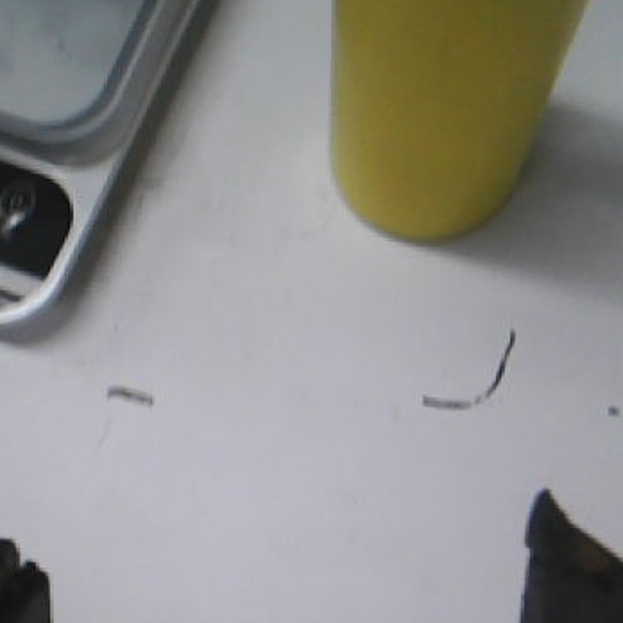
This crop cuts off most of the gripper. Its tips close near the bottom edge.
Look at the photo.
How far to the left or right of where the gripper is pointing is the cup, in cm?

right by 4.1

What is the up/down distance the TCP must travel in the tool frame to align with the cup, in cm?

up by 6.9

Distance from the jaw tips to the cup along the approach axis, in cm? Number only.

11.2

